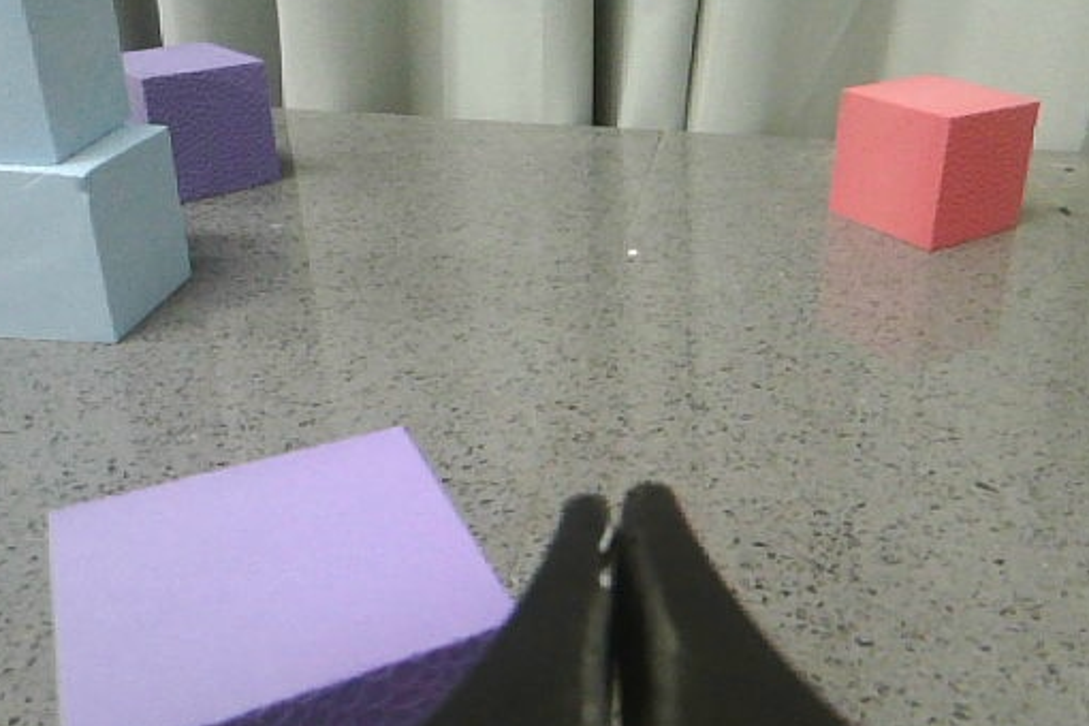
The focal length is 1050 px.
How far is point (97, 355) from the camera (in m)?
0.356
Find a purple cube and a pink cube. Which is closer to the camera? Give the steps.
Purple cube: pixel (265, 618), depth ≈ 15.5 cm
Pink cube: pixel (934, 148), depth ≈ 44.5 cm
Compare the depths: 15.5 < 44.5
Closer: purple cube
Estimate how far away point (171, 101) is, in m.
0.477
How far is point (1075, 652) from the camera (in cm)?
23.6
